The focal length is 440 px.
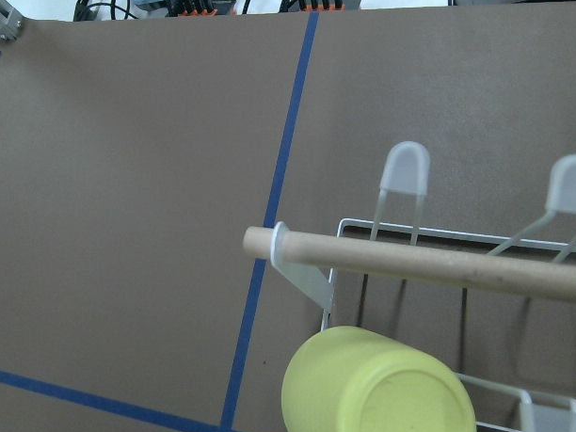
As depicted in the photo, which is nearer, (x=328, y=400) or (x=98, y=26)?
(x=328, y=400)

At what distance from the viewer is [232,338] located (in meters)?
0.35

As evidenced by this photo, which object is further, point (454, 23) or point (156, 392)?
point (454, 23)

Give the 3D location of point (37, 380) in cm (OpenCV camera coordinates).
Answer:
(-22.0, 14.5, 38.0)

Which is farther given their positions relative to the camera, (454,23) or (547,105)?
(454,23)

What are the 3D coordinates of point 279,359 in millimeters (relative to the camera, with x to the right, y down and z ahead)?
(-7, 111, 337)

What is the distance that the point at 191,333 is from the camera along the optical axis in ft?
1.18

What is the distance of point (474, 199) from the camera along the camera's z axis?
13.49 inches

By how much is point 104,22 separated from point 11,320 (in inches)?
13.70

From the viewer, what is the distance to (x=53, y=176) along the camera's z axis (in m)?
0.45

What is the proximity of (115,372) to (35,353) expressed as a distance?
0.09 metres

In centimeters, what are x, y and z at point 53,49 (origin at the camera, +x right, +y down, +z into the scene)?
(-28.2, -20.0, 52.0)

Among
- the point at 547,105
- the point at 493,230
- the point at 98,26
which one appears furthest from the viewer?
the point at 98,26

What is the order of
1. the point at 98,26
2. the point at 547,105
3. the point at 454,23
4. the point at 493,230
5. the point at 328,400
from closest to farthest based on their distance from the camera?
the point at 328,400 < the point at 493,230 < the point at 547,105 < the point at 454,23 < the point at 98,26

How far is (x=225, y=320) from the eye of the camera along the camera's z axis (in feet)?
1.17

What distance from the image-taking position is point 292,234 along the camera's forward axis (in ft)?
0.60

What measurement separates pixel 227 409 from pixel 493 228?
246 millimetres

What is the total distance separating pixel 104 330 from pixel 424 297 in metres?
0.27

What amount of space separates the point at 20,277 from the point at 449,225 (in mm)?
398

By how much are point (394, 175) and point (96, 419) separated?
31.8 cm

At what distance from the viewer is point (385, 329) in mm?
322

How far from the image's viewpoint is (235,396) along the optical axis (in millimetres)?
335

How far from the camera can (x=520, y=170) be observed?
34.2cm
